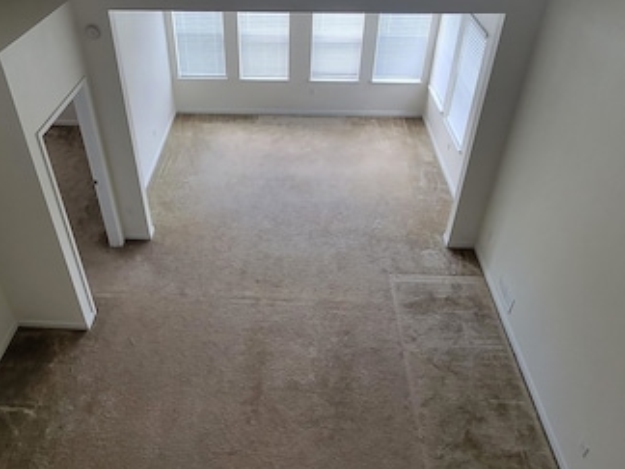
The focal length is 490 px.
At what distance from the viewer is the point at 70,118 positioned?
6.45 m

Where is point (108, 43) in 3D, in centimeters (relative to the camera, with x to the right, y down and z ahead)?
(-157, -148, 345)

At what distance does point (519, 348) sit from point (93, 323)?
3.46 meters

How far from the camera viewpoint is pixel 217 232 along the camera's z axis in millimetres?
5116

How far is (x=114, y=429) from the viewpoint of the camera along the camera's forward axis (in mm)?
3580

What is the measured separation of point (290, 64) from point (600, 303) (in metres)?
4.95

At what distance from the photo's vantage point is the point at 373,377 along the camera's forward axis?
157 inches

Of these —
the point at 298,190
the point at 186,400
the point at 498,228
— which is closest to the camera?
the point at 186,400

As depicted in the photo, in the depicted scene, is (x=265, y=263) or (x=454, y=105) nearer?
(x=265, y=263)

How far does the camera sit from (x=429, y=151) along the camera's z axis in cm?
644

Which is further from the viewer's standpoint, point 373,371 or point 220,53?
point 220,53

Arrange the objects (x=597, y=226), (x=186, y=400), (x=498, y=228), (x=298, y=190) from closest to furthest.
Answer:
1. (x=597, y=226)
2. (x=186, y=400)
3. (x=498, y=228)
4. (x=298, y=190)

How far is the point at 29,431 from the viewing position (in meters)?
3.53

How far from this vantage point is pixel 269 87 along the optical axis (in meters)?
6.79

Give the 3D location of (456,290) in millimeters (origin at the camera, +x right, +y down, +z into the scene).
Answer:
(1292, 450, 4687)

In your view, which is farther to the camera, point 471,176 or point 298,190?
point 298,190

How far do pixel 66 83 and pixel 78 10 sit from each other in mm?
553

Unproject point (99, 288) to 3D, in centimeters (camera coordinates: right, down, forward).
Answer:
(-196, 45, 447)

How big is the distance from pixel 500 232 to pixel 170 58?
4787 millimetres

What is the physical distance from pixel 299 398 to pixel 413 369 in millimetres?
917

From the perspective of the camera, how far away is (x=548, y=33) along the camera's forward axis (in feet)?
11.3

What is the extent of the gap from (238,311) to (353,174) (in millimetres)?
2436

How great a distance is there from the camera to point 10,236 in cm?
340
